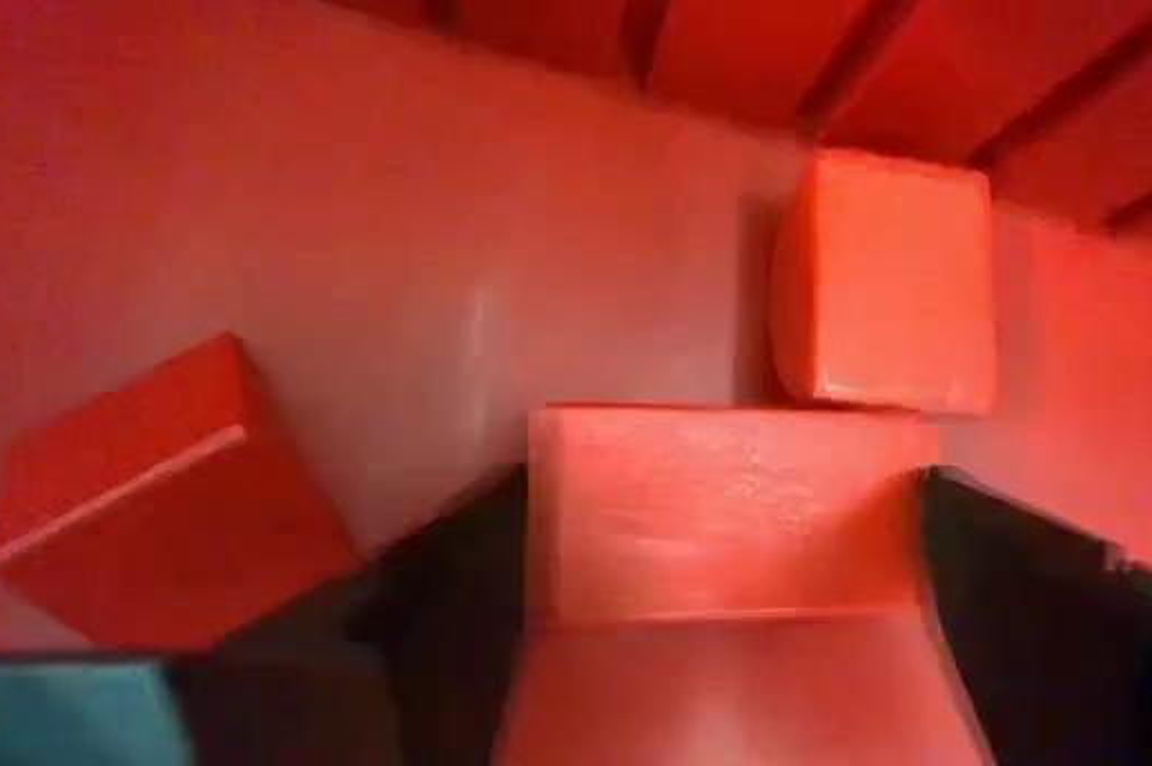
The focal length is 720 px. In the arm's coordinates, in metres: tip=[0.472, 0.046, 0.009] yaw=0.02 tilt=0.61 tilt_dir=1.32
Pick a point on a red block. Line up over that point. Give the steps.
Red block: pixel (725, 531)
Where the gripper would land: (725, 498)
Error right in the image ~ -0.004 m
Error up in the image ~ -0.005 m
Image right, in the arm's axes = (cos(yaw), sin(yaw)) = (cos(0.02), sin(0.02)) = (1.000, 0.020)
Image up, in the arm's axes = (-sin(yaw), cos(yaw)) = (-0.020, 1.000)
Move = error right * image right + error up * image up = -0.004 * (1.000, 0.020) + (-0.005) * (-0.020, 1.000) = (-0.004, -0.005) m
Target = tip + move = (0.472, 0.046) + (-0.004, -0.005) = (0.468, 0.041) m
Distance to move = sqrt((-0.004)**2 + (-0.005)**2) = 0.006 m
Lined up already (within 0.02 m)? 0.006 < 0.02, so yes
